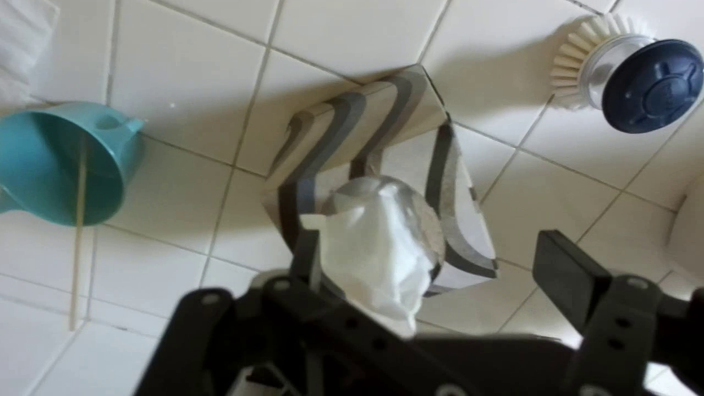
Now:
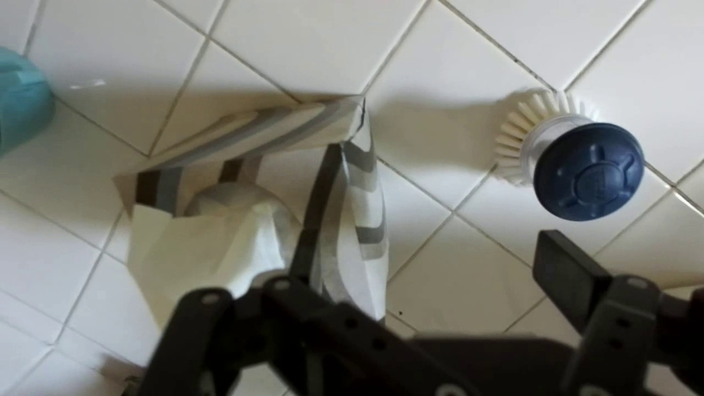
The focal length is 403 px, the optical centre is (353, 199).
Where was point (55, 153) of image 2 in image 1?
[152, 182]
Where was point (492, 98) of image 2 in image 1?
[542, 36]
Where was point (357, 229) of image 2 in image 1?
[470, 189]
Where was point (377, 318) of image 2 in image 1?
[495, 257]
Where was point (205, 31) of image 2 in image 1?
[265, 41]
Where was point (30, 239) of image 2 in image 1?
[146, 260]
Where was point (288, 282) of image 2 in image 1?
on the gripper
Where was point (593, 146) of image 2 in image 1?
[657, 65]
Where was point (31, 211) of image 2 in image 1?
[142, 237]
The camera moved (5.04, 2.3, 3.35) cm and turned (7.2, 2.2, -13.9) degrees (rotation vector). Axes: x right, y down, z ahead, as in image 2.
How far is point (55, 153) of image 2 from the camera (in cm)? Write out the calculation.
In image 1: (152, 182)
Lens distortion: small
Without the rotation = (152, 182) rotated by (-7.2, -2.2, 13.9) degrees = (138, 182)
Parallax in x = 138 - 55 = 83 px
Pixels from centre = 138 - 353 = -215 px
Depth = (focal length * move right - pixels from centre * move ahead) / parallax = (403 * 5.04 - (-215) * 3.35) / 83 = (2031.12 - (-720.25)) / 83 = 2751.37 / 83 = 33.1 cm
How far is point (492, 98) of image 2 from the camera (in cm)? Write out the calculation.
In image 1: (542, 36)
Lens distortion: small
Without the rotation = (542, 36) rotated by (-7.2, -2.2, 13.9) degrees = (543, 139)
Parallax in x = 543 - 492 = 51 px
Pixels from centre = 543 - 353 = 190 px
Depth = (focal length * move right - pixels from centre * move ahead) / parallax = (403 * 5.04 - 190 * 3.35) / 51 = (2031.12 - 636.5) / 51 = 1394.62 / 51 = 27.3 cm
